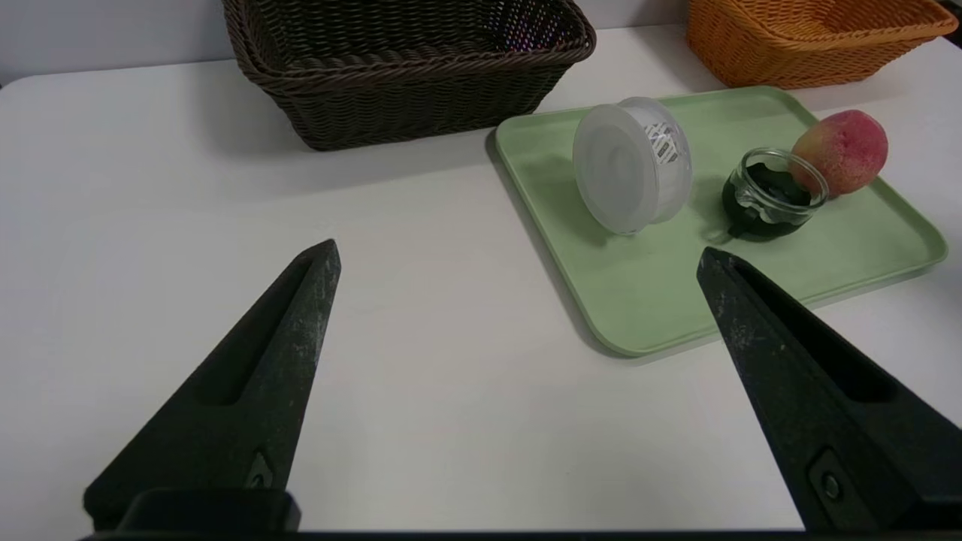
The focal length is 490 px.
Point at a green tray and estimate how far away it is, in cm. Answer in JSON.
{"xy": [866, 241], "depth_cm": 45.2}
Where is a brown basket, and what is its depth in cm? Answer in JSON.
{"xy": [385, 70], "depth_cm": 35.7}
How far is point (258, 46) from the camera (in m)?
0.400
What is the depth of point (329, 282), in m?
0.119
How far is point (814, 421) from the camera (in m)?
0.081
